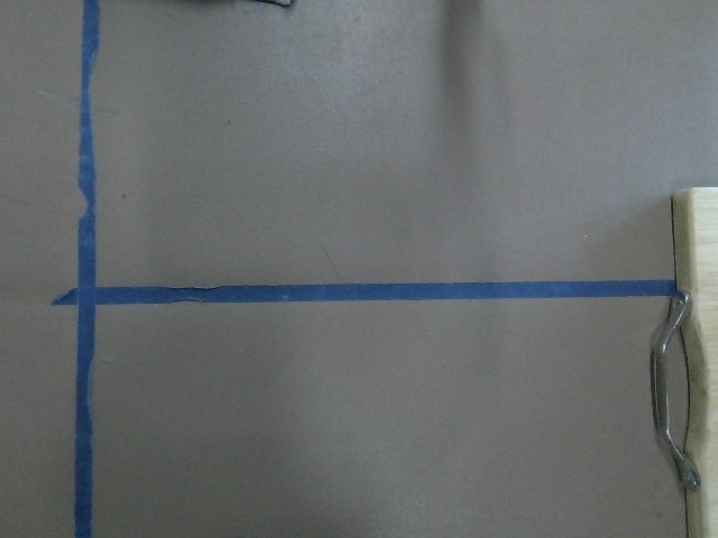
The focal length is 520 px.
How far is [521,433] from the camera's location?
1.029 ft

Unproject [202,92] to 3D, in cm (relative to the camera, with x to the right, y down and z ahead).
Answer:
(-9.4, -10.4, 30.8)

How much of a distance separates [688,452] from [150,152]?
369 mm

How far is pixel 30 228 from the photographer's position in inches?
11.72

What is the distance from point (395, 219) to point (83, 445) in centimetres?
22.2

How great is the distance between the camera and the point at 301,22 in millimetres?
314

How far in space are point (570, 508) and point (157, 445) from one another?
0.248 meters

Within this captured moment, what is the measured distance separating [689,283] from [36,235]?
38.6 cm

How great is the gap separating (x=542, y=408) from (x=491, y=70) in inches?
8.28

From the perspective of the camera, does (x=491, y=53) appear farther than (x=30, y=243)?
Yes

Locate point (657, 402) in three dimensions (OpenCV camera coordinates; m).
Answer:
(0.183, 0.084, 0.319)

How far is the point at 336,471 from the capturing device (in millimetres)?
305

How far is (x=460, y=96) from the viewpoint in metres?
0.319

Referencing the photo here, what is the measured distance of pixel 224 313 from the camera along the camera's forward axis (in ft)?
0.996

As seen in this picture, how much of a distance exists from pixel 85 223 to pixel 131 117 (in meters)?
0.068

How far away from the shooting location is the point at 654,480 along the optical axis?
1.043 feet

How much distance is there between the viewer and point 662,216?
325 millimetres

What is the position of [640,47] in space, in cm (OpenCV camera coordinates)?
(17.8, -14.0, 32.9)

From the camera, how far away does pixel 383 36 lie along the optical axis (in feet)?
1.041

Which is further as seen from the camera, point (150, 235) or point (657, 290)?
point (657, 290)
